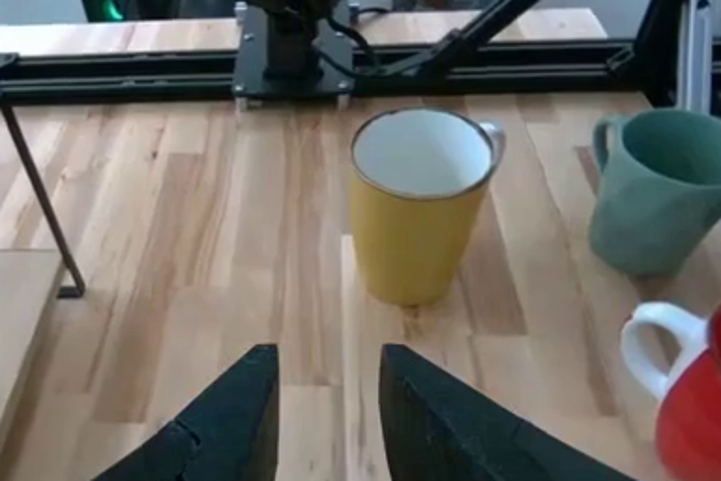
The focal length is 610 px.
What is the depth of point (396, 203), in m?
0.376
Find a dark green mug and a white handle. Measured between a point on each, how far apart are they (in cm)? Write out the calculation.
Dark green mug: at (678, 160), depth ≈ 44.8 cm
White handle: at (658, 315), depth ≈ 33.6 cm
Gap in the image plane ≈ 13.7 cm
Depth gap = 44.8 - 33.6 = 11.2 cm
Straight-line distance = √(gap in the image plane² + depth gap²) = √(13.7² + 11.2²) = 17.7 cm
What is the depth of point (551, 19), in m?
0.722
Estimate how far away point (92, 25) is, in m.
0.772
